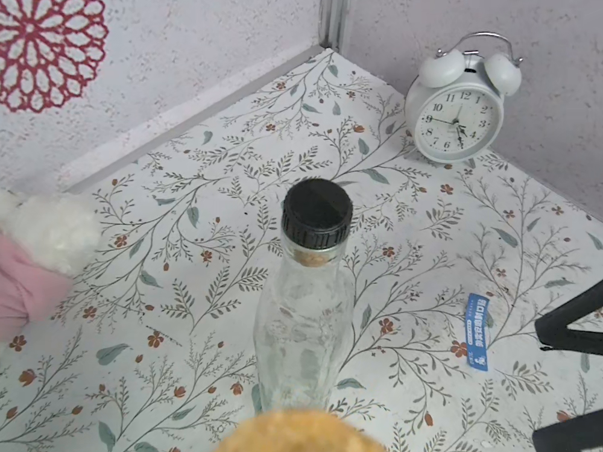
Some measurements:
Distance from the blue label at pixel (478,304) to the black cap at pixel (317,204), in inches? Tell me briefly.

13.1 inches

The black cap at pixel (317,204) width, in inches? Tell me briefly.

Around 1.1 inches, I'd say.

Looking at this photo, what's the depth of the black cap at pixel (317,204), in inches? Tell me briefly.

Looks like 6.4 inches.

Range to the white alarm clock at pixel (454,103), in inches? Answer in a sentence.

It's about 18.7 inches away.

